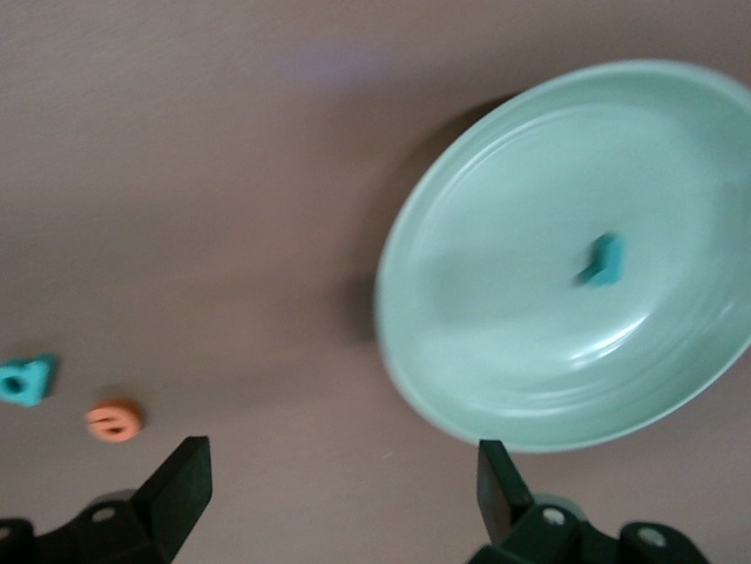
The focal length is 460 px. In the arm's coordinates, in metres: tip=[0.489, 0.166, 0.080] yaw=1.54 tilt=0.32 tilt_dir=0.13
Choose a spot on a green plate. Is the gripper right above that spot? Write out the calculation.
Green plate: at (506, 351)
Spot straight below the gripper: (347, 326)
Error right in the picture ≈ 0.087 m
Error up in the picture ≈ -0.017 m
Picture right, in the arm's axes = (cos(yaw), sin(yaw)) = (cos(1.54), sin(1.54)) = (0.031, 1.000)
Picture up, in the arm's axes = (-sin(yaw), cos(yaw)) = (-1.000, 0.031)
Move = error right · picture right + error up · picture up = 0.087 · (0.031, 1.000) + (-0.017) · (-1.000, 0.031) = (0.020, 0.086) m
Goal = tip + move = (0.489, 0.166) + (0.020, 0.086) = (0.509, 0.252) m
Distance to move = √(0.020² + 0.086²) = 0.088 m
Lined up (within 0.02 m)? 0.088 ≥ 0.02, so no
